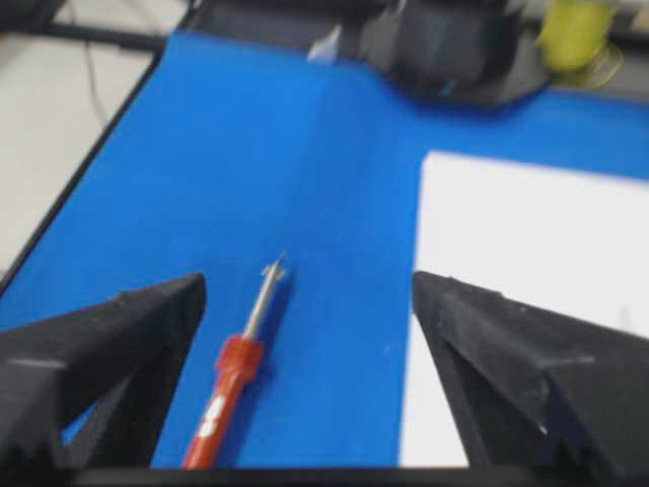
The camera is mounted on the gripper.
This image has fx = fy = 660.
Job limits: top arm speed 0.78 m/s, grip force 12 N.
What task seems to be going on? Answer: The gripper seems to be moving in to pick up a slim tool.
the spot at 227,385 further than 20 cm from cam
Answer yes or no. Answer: yes
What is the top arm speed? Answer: 0.78 m/s
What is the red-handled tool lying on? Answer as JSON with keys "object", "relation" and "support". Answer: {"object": "red-handled tool", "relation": "on", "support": "blue surface"}
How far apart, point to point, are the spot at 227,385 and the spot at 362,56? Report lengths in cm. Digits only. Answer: 42.8
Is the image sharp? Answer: No, the whole image is soft and blurry.
